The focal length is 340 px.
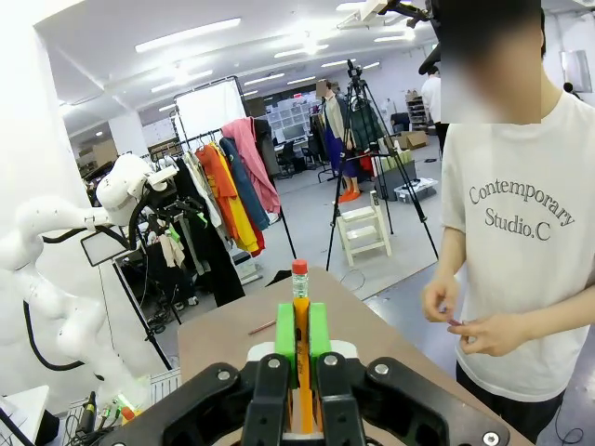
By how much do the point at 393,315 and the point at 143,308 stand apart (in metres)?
2.558

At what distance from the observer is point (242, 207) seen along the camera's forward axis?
212.6 centimetres

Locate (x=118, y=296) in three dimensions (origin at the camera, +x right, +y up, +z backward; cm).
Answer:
(-107.4, -37.8, -180.3)

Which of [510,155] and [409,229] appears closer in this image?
[510,155]

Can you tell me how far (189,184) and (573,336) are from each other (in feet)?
6.860

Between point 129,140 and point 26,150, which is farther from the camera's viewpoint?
point 129,140

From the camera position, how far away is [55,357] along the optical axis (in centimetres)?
152.8

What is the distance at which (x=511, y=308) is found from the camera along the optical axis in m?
0.531

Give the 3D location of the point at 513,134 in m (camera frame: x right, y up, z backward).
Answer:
(0.346, 0.160, -0.450)

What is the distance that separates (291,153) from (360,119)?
2178mm

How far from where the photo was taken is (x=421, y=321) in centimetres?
218.4

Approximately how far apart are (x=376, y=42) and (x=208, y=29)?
4.096 metres

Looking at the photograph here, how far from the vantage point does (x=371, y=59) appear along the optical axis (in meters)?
6.062

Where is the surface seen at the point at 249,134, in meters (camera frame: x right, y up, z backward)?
(-0.324, 0.661, -2.169)

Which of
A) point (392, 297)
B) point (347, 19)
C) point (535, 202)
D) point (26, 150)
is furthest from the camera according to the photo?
point (347, 19)

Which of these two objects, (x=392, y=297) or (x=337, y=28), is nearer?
(x=392, y=297)

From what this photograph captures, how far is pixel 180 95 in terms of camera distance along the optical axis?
420.6cm

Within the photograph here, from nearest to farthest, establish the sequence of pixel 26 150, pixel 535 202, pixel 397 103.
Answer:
1. pixel 535 202
2. pixel 26 150
3. pixel 397 103

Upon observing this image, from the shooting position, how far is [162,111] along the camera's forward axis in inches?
214.09

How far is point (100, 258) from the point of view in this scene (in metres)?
1.231

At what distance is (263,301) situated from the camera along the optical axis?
1205mm

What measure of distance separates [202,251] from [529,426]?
6.659 feet

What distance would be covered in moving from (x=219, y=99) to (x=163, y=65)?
3.065 feet
